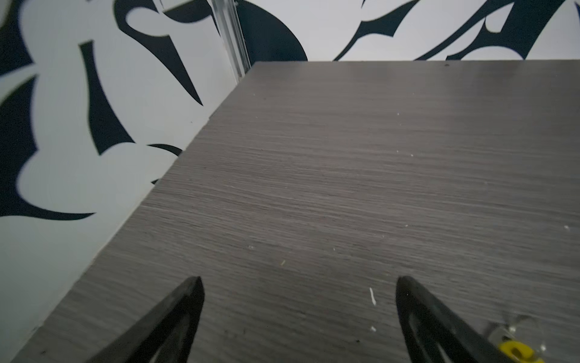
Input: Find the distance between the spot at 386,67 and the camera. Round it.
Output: Close to 0.36 metres.
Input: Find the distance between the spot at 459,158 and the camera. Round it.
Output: Close to 0.21 metres.
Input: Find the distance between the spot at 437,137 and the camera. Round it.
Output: Close to 0.24 metres.
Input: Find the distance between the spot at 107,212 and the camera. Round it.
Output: Close to 0.26 metres.
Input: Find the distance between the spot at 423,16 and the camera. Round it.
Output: Close to 0.35 metres.
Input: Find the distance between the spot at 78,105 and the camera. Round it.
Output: Close to 0.22 metres.
